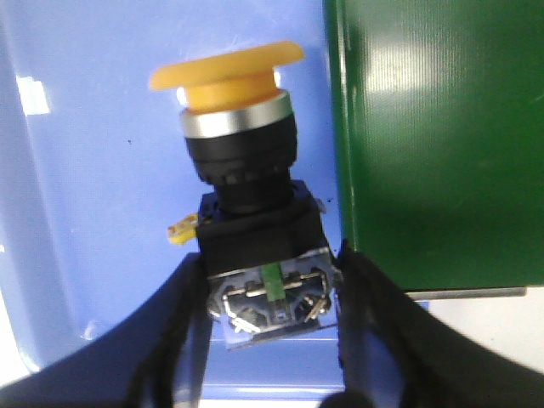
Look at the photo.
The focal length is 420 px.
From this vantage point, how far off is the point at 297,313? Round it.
5 in
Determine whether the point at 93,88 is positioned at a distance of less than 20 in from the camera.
yes
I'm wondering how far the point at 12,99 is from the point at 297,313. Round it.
8 in
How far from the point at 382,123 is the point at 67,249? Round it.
8 in
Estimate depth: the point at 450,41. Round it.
7 in
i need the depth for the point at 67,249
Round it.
11 in
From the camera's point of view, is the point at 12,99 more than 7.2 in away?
yes
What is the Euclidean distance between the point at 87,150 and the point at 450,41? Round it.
8 in
